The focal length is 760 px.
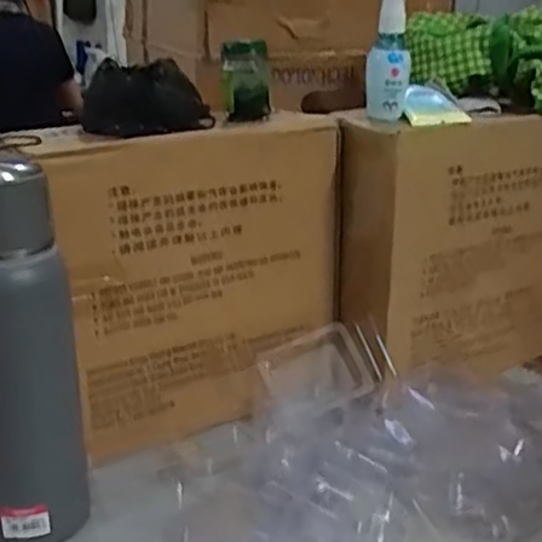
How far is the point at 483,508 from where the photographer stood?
577 millimetres

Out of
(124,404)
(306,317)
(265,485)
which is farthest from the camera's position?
(306,317)

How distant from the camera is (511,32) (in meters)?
0.778

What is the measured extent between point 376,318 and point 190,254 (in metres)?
0.195

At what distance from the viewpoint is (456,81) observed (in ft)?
2.535

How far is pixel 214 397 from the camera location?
696mm

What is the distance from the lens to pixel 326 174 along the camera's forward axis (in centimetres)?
70.1

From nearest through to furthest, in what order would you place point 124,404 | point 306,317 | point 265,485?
point 265,485
point 124,404
point 306,317

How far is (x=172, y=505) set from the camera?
59.9 cm

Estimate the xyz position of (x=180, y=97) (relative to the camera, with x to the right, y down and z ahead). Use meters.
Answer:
(-0.076, -0.147, 0.648)

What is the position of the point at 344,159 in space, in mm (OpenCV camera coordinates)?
(69, -105, 715)

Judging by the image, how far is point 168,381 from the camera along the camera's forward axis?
0.674 m

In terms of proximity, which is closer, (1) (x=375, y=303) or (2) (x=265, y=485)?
(2) (x=265, y=485)

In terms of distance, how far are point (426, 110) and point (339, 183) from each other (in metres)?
0.104

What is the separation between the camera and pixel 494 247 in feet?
2.476

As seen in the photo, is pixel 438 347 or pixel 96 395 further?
pixel 438 347

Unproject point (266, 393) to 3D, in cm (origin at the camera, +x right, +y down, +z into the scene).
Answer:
(-0.4, 11.7, 71.4)

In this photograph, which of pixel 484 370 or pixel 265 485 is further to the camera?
pixel 484 370

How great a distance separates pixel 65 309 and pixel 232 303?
20.1cm

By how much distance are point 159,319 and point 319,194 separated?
188 millimetres

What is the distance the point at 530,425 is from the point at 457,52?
0.379 meters

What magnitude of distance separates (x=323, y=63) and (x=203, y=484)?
0.522 meters

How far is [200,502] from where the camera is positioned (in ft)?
1.967
